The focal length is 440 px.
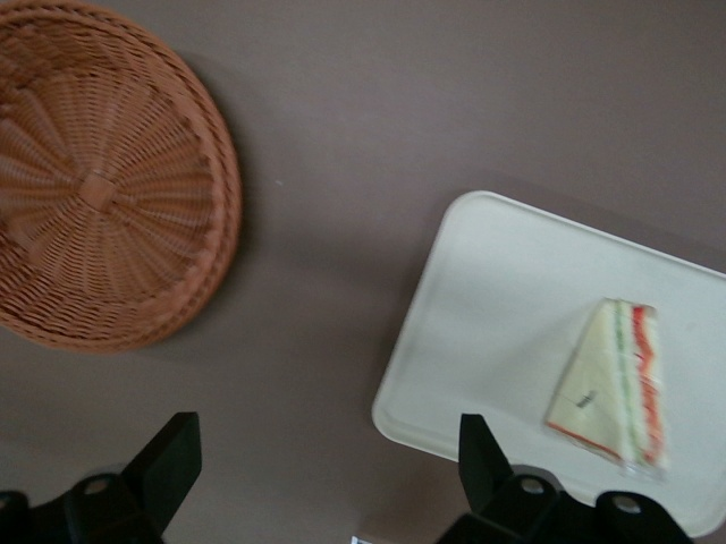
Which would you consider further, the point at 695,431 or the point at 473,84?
the point at 695,431

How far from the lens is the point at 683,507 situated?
0.46 meters

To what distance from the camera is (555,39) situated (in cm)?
36.9

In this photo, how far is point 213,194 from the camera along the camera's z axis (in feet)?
1.23

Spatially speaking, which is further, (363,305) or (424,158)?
(363,305)

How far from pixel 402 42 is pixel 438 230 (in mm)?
166

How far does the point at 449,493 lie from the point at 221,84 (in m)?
0.47

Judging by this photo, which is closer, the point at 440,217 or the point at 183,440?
the point at 183,440

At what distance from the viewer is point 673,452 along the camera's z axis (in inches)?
17.42

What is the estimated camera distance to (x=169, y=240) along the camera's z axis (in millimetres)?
418

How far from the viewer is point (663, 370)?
0.42 m

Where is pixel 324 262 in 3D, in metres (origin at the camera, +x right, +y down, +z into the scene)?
(-0.040, -0.015, 0.425)

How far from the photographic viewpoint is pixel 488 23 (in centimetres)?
36.9

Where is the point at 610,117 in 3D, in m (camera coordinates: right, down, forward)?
(0.212, -0.139, 0.379)

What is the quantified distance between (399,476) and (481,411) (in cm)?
11.5

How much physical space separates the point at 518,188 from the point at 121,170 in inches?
14.40

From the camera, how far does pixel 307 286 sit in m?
0.43

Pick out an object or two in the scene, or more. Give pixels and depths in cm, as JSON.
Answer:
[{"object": "tray", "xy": [487, 306], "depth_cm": 42.2}]
